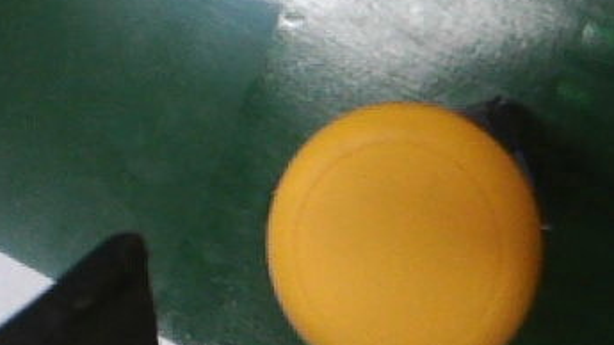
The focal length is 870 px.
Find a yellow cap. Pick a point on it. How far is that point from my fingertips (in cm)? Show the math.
Where the fingertips would meet: at (426, 292), depth ≈ 11.7 cm
Yellow cap: at (404, 242), depth ≈ 10.3 cm
Forward = object depth − fingertip depth = 10.3 − 11.7 = -1.4 cm
Right of the fingertips ≈ -0.3 cm
Down from the fingertips ≈ -0.9 cm
Straight-line distance = √(forward² + right² + down²) = √((-1.4)² + (-0.3)² + (-0.9)²) = 1.7 cm
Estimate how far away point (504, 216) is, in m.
0.103
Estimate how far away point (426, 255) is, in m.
0.103
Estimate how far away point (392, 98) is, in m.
0.196
